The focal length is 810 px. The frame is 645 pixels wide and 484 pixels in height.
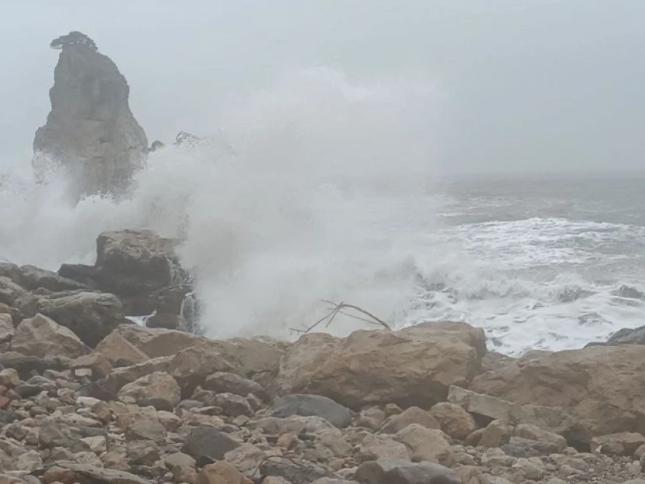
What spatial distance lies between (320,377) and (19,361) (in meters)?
1.67

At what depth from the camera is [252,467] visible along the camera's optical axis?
2.98 meters

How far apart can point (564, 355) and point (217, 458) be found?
256cm

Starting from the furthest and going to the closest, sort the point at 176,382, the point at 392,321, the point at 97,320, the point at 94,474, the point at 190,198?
the point at 190,198
the point at 392,321
the point at 97,320
the point at 176,382
the point at 94,474

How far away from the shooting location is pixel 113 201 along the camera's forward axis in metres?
18.3

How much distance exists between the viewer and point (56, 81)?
36.2m

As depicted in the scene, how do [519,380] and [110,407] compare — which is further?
[519,380]

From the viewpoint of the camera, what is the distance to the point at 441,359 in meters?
4.71

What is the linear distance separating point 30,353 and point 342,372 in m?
1.94

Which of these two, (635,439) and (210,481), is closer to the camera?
(210,481)

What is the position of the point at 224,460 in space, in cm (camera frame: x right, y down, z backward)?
(-35, 79, -297)

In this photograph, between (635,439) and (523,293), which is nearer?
(635,439)

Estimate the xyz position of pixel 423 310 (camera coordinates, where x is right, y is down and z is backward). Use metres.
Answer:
(1.47, 0.99, -11.71)

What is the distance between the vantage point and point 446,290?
503 inches

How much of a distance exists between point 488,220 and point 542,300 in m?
14.8

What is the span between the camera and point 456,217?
90.1ft

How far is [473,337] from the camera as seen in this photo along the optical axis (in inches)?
214

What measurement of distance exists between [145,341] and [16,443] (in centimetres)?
256

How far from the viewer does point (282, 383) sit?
4.79 meters

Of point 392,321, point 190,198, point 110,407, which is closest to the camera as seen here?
point 110,407

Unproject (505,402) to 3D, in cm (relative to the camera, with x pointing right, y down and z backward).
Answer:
(96, 84, -422)

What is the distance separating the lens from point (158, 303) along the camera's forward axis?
1084 cm

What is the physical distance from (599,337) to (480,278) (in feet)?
13.4
